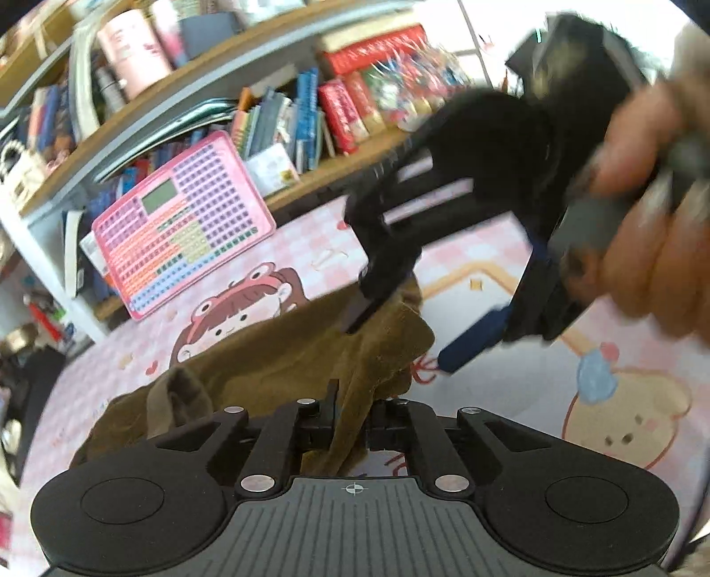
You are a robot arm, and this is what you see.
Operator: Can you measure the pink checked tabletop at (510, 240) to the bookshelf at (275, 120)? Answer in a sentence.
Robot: They're about 45.6 cm apart.
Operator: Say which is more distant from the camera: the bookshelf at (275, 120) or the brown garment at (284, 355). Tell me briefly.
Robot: The bookshelf, by depth.
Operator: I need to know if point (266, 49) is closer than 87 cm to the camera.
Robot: Yes.
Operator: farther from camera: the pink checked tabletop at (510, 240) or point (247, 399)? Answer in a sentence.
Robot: The pink checked tabletop at (510, 240) is the more distant one.
